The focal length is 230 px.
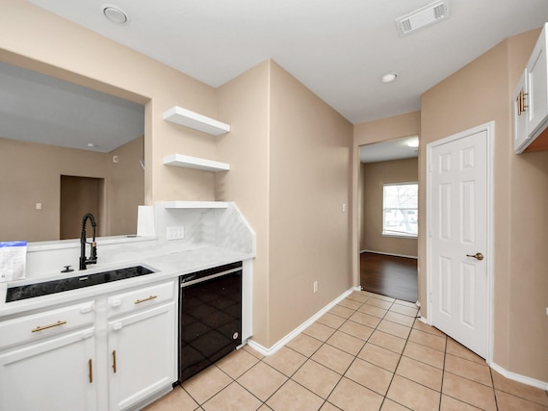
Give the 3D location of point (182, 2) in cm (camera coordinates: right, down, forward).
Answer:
(-62, -136, 150)

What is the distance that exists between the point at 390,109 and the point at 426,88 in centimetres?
57

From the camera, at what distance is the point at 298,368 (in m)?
1.96

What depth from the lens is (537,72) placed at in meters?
1.34

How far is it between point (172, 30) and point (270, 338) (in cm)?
273

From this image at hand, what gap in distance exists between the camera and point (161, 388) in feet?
5.02

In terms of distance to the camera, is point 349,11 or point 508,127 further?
point 508,127

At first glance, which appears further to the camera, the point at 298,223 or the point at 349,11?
the point at 298,223

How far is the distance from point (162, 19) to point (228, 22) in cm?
48

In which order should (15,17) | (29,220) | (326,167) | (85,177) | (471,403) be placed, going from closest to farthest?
(15,17), (471,403), (326,167), (29,220), (85,177)

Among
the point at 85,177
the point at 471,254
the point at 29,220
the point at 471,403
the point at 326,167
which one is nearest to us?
the point at 471,403

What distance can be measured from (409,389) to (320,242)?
5.02 ft

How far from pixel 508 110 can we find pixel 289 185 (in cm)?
188

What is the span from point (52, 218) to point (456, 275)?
6948 mm

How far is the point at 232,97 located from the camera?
2.44 metres

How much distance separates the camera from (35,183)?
4.42m

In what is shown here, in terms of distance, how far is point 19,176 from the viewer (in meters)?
4.24

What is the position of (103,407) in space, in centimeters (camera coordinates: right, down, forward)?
(-100, 118, 128)

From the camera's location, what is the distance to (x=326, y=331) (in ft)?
8.39

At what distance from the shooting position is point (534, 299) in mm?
1868

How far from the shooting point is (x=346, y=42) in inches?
77.2

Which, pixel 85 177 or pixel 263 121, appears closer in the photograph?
pixel 263 121

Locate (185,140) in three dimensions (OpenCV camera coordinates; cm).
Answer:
(-91, -67, 229)
